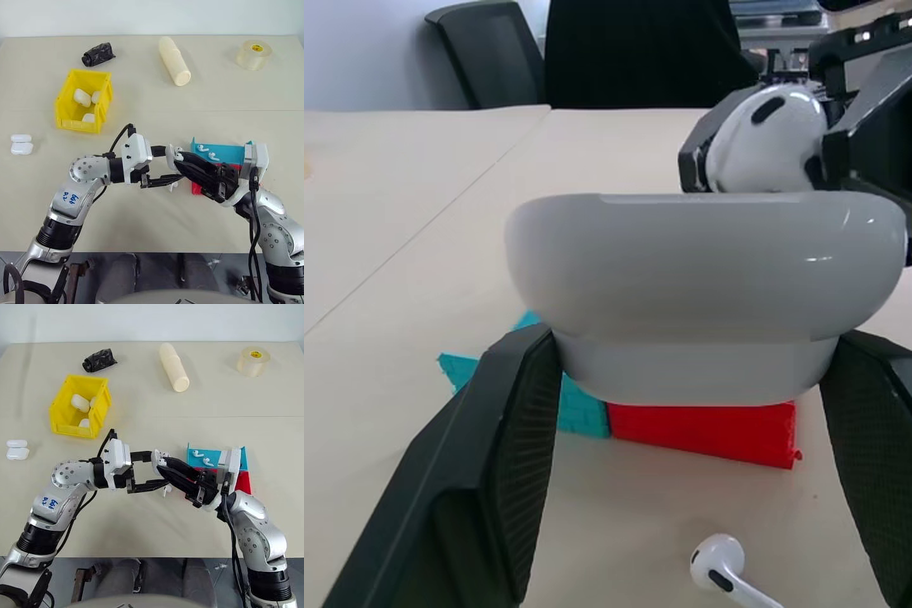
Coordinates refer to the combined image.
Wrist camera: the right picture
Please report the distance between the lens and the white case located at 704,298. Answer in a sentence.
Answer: The white case located at 704,298 has a depth from the camera of 71 mm.
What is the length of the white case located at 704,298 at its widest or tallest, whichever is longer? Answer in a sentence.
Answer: Measured end to end, the white case located at 704,298 is approximately 53 mm.
